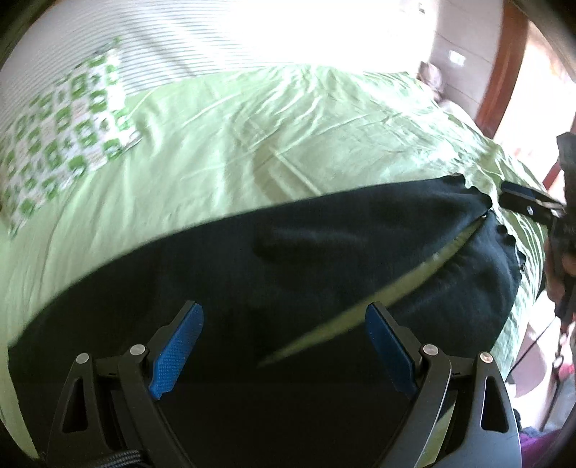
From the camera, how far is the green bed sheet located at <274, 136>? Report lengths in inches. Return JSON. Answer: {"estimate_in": 12.5}
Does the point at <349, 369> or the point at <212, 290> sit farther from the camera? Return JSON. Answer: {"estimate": "point at <212, 290>"}
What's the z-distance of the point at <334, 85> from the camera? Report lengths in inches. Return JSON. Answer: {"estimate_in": 16.8}
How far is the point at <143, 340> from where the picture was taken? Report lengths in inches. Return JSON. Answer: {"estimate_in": 5.7}
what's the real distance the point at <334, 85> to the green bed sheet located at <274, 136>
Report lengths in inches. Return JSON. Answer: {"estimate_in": 10.8}
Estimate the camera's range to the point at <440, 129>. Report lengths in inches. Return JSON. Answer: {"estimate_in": 14.8}
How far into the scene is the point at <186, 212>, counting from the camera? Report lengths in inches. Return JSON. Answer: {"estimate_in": 9.2}
